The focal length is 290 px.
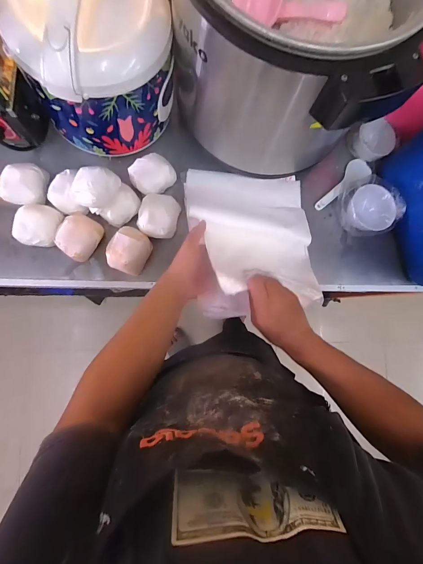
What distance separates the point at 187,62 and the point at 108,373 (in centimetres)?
48.4

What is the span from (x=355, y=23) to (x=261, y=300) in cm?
51.2

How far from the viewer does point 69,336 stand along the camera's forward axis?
64.82 inches

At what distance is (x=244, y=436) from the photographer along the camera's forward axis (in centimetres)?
29.6

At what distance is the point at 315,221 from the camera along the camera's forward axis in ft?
2.17

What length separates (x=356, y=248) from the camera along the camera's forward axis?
2.172 feet

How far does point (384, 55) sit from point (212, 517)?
0.50 meters

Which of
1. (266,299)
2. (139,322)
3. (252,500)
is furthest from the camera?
(266,299)

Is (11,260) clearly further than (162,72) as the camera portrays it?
Yes

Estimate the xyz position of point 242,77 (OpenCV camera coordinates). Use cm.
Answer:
(4.9, -32.0, 45.7)

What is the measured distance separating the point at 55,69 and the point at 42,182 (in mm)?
217

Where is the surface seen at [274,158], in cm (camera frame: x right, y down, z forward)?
(13.2, -26.0, 61.7)

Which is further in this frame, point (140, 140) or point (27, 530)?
point (140, 140)

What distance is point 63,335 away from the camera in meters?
1.65

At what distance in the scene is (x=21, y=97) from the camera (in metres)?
0.55

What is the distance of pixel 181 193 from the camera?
624 mm

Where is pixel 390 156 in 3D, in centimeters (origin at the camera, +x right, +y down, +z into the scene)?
(39.8, -27.8, 65.2)

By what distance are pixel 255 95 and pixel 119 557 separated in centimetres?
58.8

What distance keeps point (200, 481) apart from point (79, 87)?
1.690 ft

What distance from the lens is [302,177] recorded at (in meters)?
0.65

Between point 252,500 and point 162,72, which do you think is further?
point 162,72

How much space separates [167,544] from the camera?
0.20 meters

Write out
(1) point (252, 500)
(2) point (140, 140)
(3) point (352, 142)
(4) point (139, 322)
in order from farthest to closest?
(3) point (352, 142) → (2) point (140, 140) → (4) point (139, 322) → (1) point (252, 500)
